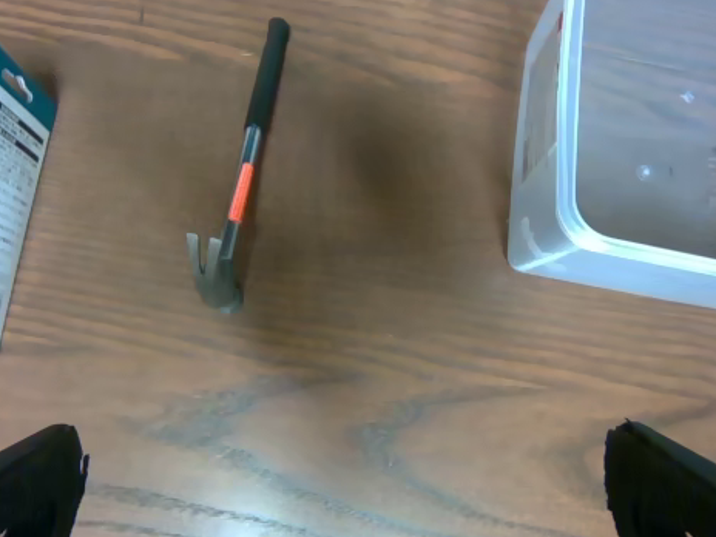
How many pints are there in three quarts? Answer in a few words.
Six pints
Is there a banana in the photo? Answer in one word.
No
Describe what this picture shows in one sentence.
A small claw hammer with a black grip and an orange band lies on a wooden surface, with a clear plastic container at the right, part of a printed package at the left, and dark gripper tips in the bottom corners.
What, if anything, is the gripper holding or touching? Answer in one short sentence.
The gripper isn't holding or touching anything.
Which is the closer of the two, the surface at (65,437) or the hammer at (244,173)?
surface at (65,437)
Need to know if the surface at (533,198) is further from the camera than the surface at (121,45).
no
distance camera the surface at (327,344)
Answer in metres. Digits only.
0.280
